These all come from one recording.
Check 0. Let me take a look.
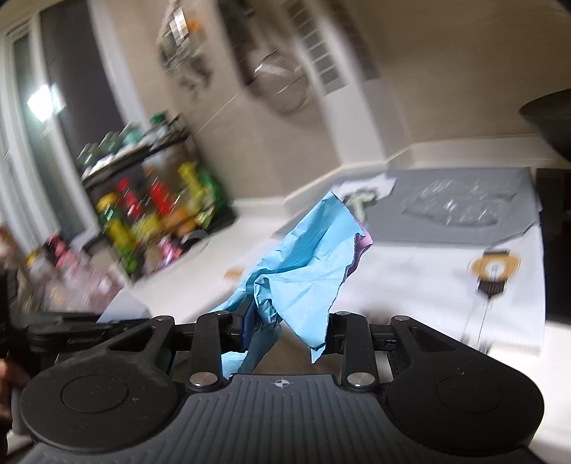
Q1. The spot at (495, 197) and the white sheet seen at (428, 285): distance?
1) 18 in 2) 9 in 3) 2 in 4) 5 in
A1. 2) 9 in

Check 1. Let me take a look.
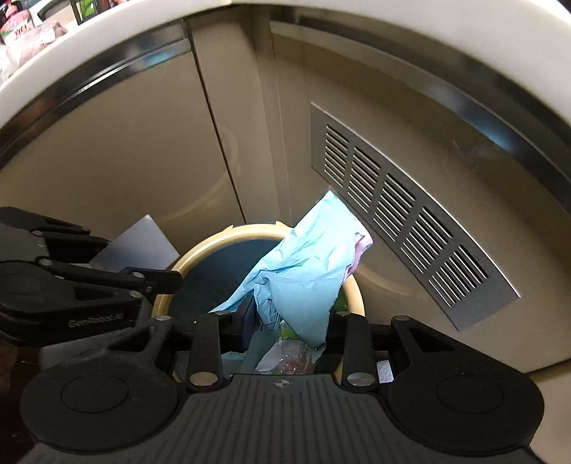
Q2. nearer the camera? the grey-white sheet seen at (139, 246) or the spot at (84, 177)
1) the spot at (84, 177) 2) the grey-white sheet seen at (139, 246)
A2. 2) the grey-white sheet seen at (139, 246)

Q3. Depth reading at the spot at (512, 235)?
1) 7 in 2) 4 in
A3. 2) 4 in

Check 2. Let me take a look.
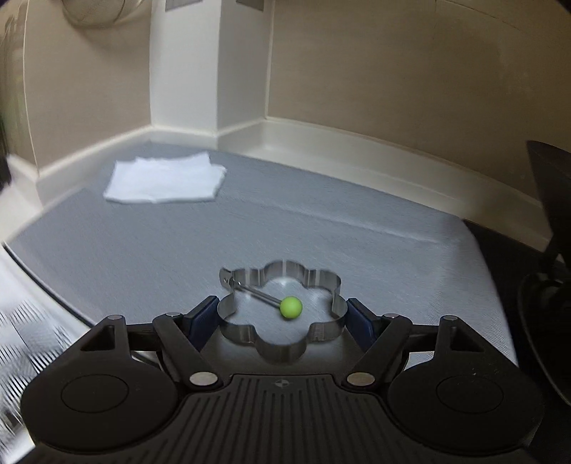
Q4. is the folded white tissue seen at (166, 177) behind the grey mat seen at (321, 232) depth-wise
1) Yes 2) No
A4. 1) Yes

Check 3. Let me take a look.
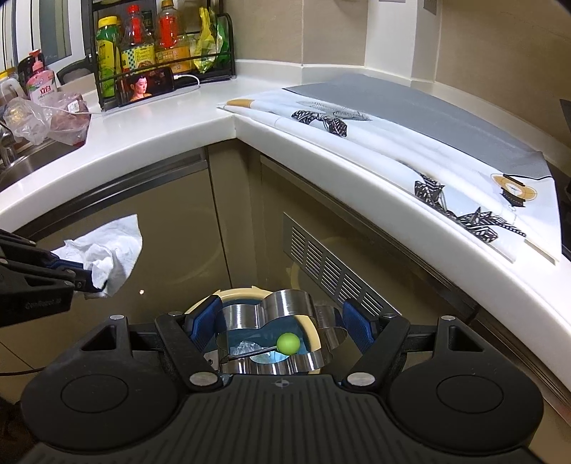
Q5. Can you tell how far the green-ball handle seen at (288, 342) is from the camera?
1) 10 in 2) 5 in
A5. 2) 5 in

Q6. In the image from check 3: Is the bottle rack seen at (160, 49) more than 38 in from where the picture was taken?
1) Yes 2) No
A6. 2) No

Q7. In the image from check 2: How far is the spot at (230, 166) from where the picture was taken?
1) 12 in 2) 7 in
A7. 1) 12 in

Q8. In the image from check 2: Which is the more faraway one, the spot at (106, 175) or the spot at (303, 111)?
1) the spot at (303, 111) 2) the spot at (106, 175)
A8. 1) the spot at (303, 111)

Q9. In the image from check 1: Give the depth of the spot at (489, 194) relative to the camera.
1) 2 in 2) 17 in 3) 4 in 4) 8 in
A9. 3) 4 in

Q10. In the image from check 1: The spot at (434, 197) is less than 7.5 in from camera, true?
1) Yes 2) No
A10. 1) Yes

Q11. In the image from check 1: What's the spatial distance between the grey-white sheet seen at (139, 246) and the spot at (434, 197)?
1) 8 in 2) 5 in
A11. 1) 8 in

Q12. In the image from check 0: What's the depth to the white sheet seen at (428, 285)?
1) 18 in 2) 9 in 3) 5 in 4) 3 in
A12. 2) 9 in

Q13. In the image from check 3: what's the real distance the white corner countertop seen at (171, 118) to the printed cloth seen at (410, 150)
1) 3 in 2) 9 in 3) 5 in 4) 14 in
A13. 4) 14 in

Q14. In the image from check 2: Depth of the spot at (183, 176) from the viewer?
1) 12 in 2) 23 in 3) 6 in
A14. 1) 12 in

